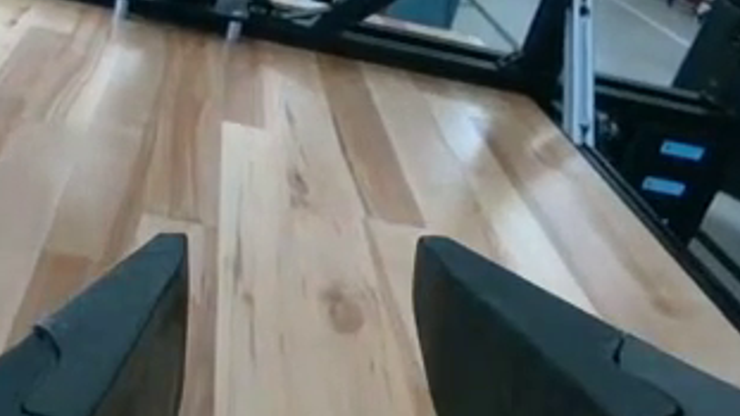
**Question:** Camera distance of the spot at <346, 219>?
**Answer:** 480 mm

**Question:** For this image, determine the depth of the spot at <584, 267>.
**Answer:** 518 mm

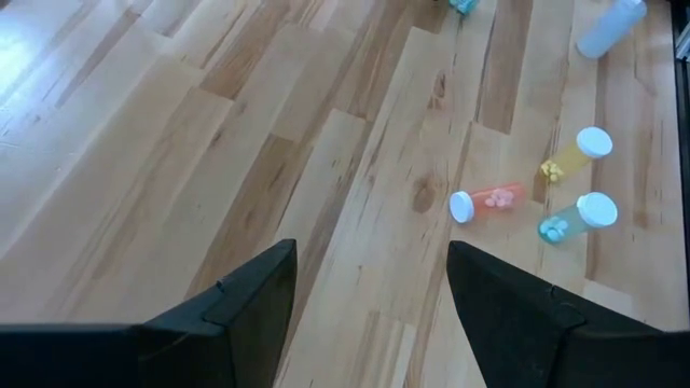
**Question:** Camera distance of the spot at <457, 118>?
**Answer:** 354 mm

**Question:** For this image, determine the depth of the spot at <568, 280>.
**Answer:** 301 mm

